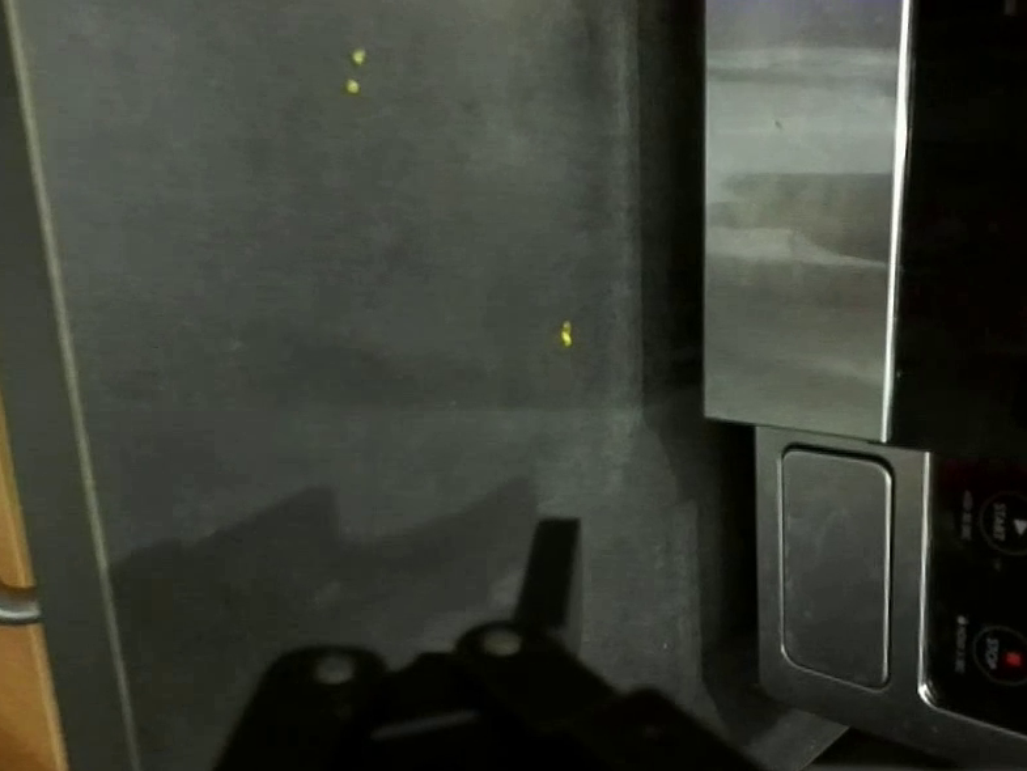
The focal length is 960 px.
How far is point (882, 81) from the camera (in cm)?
20.9
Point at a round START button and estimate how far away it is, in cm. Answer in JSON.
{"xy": [1013, 528], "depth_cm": 23.7}
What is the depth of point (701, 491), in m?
0.290
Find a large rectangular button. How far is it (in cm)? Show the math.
Pixel: (837, 570)
Edge pixels: (782, 567), (890, 569)
Span in the image = sqrt((890 - 782)^2 + (569 - 567)^2) = 108 px
Actual span: about 3.2 cm
Depth = focal length * actual span / span in the image = 960 * 3.2 / 108 = 28.4 cm
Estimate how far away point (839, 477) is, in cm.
25.9
